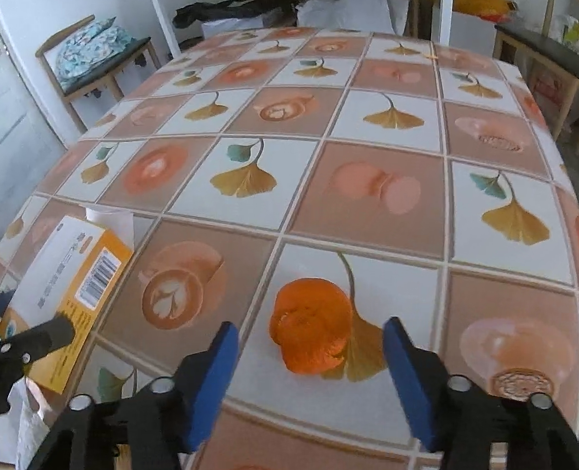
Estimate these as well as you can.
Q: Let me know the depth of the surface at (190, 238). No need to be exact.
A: roughly 19 cm
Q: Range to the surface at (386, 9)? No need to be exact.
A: roughly 106 cm
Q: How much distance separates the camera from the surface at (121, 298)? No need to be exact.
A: roughly 17 cm
